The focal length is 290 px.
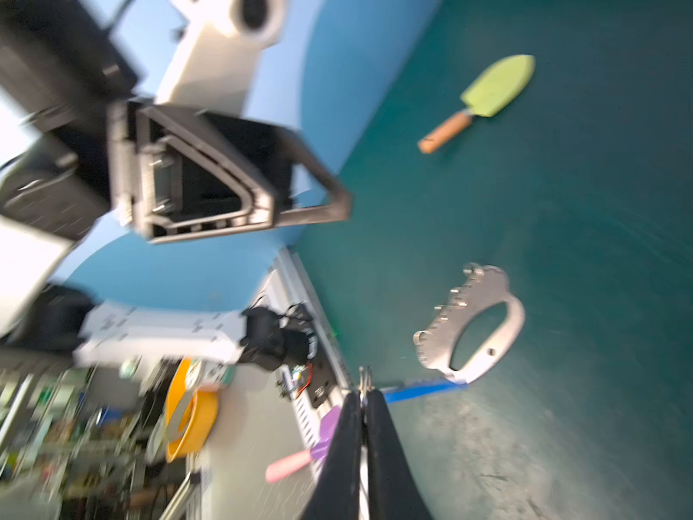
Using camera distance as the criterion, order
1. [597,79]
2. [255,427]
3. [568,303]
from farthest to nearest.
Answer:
[255,427] > [597,79] > [568,303]

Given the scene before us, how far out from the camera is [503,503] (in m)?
0.29

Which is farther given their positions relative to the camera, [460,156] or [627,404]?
[460,156]

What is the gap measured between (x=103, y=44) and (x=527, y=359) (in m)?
0.42

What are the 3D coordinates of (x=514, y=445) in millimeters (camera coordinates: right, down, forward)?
(168, 172, 297)

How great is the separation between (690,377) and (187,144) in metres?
0.38

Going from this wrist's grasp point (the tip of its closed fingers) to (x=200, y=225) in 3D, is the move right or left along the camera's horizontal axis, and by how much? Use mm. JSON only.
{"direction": "left", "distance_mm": 76}

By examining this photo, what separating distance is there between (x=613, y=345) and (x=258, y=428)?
24.40 inches

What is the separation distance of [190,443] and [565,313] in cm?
84.3

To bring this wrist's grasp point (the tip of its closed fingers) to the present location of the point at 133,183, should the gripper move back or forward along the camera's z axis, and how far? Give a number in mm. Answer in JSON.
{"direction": "forward", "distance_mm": 45}

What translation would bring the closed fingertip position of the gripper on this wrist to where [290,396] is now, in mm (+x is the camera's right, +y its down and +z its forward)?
(-108, 197, 487)

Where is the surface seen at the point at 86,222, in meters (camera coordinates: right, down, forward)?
(-0.184, -0.026, 0.215)

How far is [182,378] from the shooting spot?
35.99 inches

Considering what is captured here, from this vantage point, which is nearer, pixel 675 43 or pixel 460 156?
pixel 675 43

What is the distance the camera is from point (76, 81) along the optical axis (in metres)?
0.17

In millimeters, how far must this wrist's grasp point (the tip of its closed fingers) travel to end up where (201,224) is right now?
108

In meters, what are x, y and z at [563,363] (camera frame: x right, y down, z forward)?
(0.212, 0.093, 0.282)

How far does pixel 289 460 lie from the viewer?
502 millimetres

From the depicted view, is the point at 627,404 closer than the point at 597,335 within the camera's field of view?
Yes

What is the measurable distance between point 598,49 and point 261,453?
0.81m

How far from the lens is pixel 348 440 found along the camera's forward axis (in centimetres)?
7.4

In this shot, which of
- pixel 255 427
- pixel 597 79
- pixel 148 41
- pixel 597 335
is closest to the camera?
pixel 597 335

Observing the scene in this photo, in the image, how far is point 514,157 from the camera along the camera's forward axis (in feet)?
1.23

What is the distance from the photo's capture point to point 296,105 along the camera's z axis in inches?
25.16

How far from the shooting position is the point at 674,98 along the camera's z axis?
0.863ft

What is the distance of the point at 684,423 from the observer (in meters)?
0.22

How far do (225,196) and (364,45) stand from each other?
63.8cm
